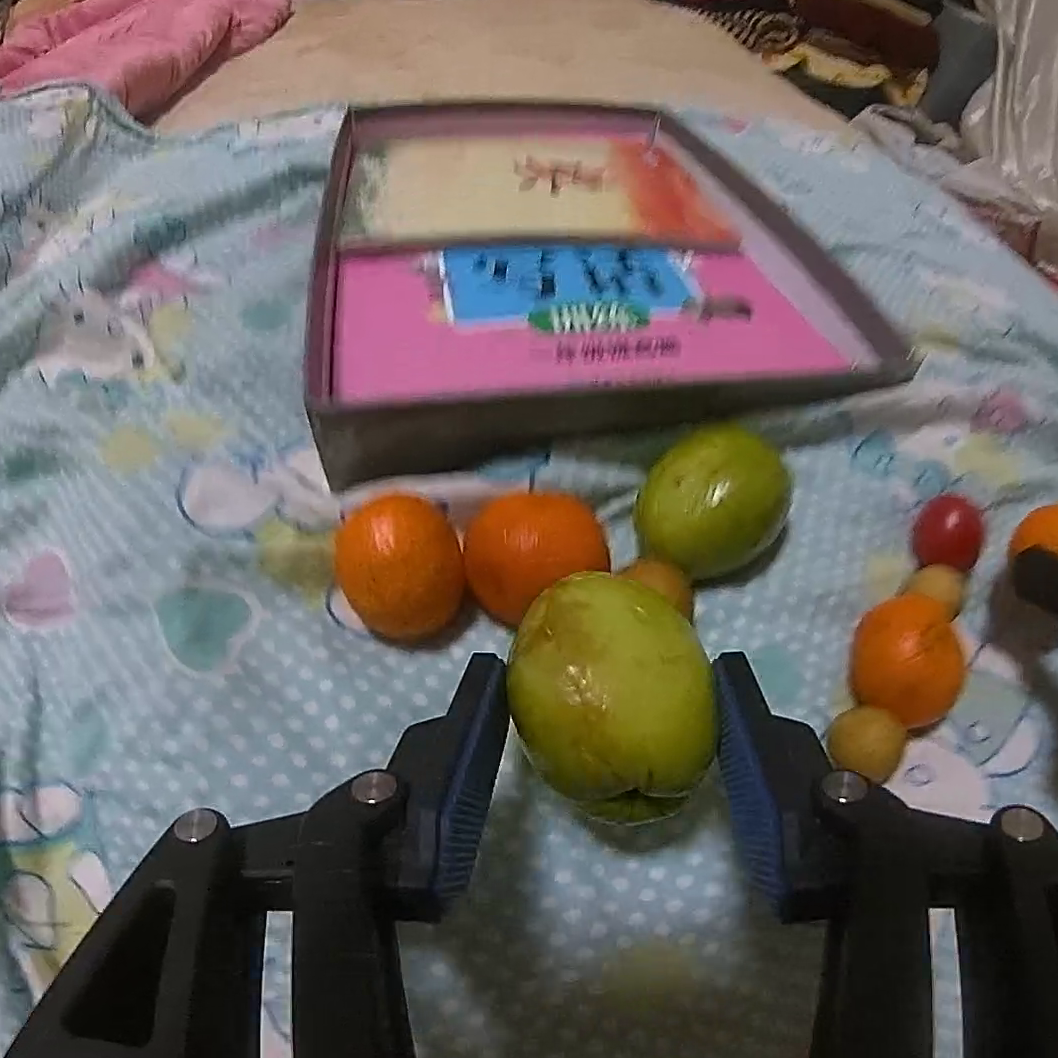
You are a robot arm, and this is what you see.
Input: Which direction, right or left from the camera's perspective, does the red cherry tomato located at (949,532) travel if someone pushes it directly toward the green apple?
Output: Left
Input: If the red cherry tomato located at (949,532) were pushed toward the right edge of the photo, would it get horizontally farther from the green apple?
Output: Yes
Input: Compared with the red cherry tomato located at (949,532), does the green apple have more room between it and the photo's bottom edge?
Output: No
